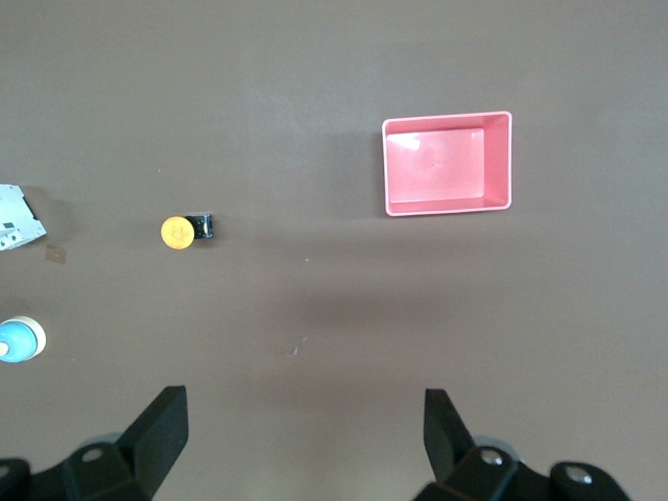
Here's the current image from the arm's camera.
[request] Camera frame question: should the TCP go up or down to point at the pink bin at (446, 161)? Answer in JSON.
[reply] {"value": "up"}
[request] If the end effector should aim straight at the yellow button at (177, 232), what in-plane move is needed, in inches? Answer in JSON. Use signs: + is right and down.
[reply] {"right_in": -6.8, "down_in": -1.8}
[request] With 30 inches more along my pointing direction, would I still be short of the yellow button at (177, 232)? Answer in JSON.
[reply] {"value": false}
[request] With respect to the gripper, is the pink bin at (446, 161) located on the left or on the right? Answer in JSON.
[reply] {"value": "right"}
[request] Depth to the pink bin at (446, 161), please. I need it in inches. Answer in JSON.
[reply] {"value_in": 20.6}
